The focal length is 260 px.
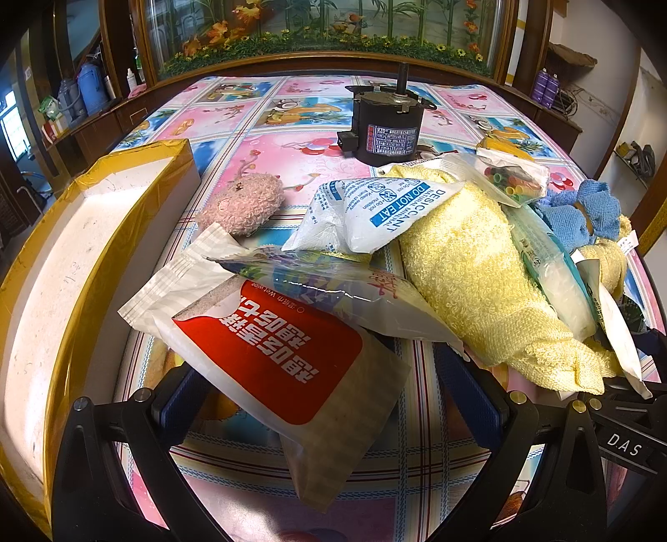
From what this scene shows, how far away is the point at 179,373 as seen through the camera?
0.077 metres

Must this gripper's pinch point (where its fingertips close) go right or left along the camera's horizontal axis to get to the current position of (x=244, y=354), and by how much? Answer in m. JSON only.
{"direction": "left", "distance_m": 0.028}

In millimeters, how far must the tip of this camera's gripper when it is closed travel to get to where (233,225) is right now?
82

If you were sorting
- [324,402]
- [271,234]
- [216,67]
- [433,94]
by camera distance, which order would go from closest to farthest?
[324,402]
[271,234]
[433,94]
[216,67]

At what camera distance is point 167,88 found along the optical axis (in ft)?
2.835

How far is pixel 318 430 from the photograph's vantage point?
67 millimetres

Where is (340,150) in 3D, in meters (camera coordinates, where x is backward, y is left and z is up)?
(-0.220, -0.009, 0.113)

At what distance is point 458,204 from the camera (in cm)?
10.2

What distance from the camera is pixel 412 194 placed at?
102mm

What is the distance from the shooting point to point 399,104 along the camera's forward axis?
16.1cm

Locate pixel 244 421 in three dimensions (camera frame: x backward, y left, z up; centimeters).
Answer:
(-9.6, 3.8, -6.6)

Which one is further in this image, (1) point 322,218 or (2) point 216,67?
(2) point 216,67

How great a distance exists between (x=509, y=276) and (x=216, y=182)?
0.215 meters

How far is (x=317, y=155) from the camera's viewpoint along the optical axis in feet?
0.706

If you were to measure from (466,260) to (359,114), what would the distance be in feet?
0.497

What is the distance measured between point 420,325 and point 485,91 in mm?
605

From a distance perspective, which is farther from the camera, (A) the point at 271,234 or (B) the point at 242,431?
(A) the point at 271,234

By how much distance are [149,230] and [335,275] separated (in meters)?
0.131

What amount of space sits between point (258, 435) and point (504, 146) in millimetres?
303

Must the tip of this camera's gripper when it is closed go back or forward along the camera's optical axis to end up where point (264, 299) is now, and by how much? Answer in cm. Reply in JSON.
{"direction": "back", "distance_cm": 3.6}

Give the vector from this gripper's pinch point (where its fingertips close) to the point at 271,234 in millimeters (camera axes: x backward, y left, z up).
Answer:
(-28, 37, 59)

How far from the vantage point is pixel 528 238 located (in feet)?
0.283

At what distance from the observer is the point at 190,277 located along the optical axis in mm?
113

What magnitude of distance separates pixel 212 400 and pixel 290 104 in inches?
14.35

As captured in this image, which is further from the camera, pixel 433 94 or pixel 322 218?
pixel 433 94

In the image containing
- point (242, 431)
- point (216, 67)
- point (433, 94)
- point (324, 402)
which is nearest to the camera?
point (324, 402)

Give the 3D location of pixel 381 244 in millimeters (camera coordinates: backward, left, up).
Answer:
(-92, -19, 10)
